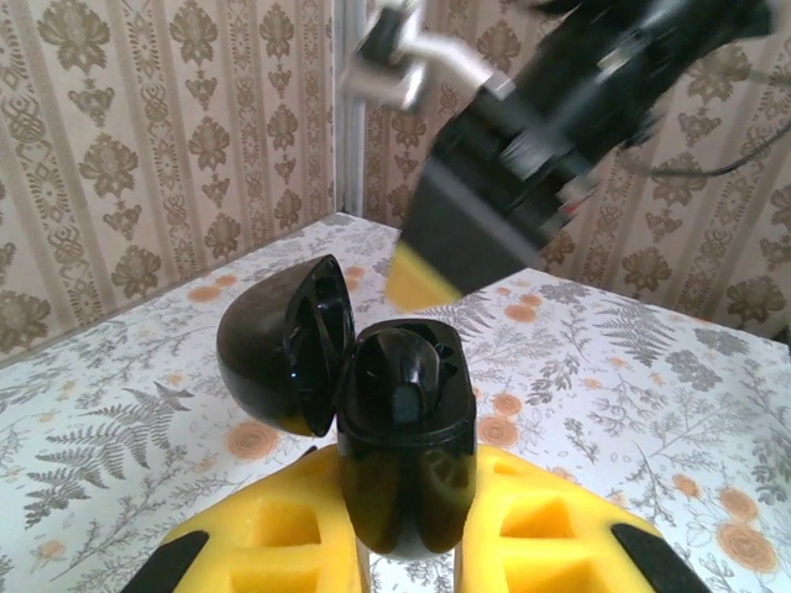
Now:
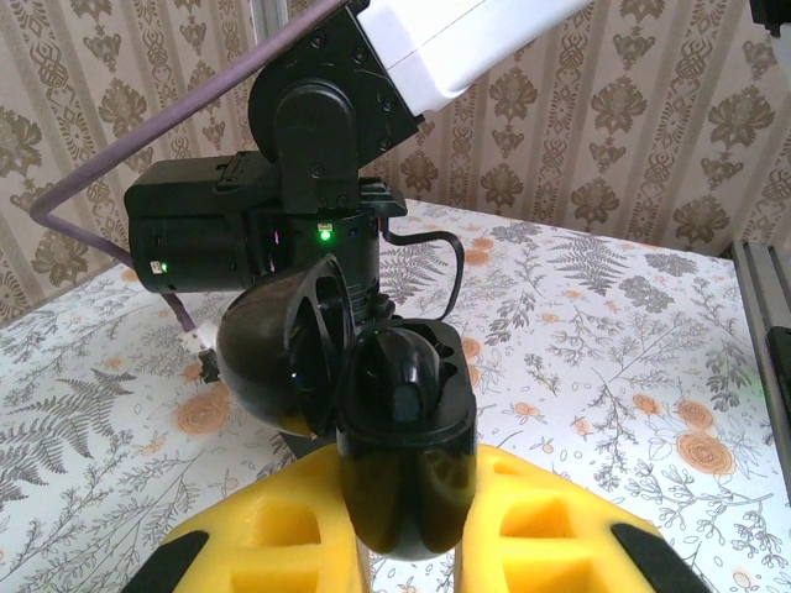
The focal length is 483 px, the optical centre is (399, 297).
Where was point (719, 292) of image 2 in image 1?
[771, 376]
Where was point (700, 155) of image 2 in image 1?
[759, 235]
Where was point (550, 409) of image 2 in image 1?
[587, 478]
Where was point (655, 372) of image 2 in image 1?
[698, 453]
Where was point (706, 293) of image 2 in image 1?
[757, 376]
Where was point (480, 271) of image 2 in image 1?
[526, 328]
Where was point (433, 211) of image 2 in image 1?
hidden
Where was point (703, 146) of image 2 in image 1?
[763, 227]
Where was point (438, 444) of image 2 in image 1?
on the gripper
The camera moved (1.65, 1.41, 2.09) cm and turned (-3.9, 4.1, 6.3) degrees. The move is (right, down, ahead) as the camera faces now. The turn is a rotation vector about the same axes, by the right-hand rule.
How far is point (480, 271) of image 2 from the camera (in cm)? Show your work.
Same point in image 1: (526, 328)
Lens distortion: small
Without the rotation = (526, 328) rotated by (3.9, -4.1, -6.3) degrees = (490, 283)
Parallax in y = 283 - 271 = 12 px
Pixels from centre = 283 - 297 = -14 px
Depth = (focal length * move down - pixels from centre * move ahead) / parallax = (483 * 1.41 - (-14) * 2.09) / 12 = (681.03 - (-29.26)) / 12 = 710.29 / 12 = 59.2 cm
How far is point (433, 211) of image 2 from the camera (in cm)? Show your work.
Same point in image 1: hidden, so can't triangulate
Estimated depth ~ 72.8 cm
